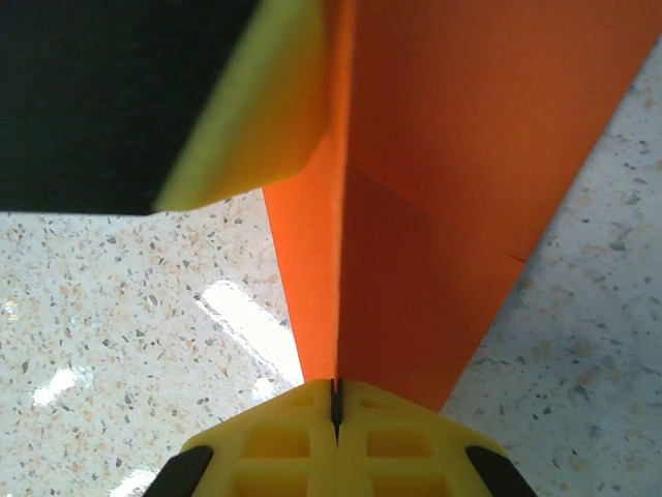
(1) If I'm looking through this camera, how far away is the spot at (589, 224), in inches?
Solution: I'd estimate 3.9 inches.
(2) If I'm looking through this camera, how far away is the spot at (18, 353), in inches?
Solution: I'd estimate 6.9 inches.
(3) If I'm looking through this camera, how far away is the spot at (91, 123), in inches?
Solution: I'd estimate 1.7 inches.
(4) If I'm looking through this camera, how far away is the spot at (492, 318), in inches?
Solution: I'd estimate 4.2 inches.
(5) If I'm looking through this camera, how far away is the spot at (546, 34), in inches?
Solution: I'd estimate 3.9 inches.
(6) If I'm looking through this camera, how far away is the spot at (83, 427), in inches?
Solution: I'd estimate 6.3 inches.
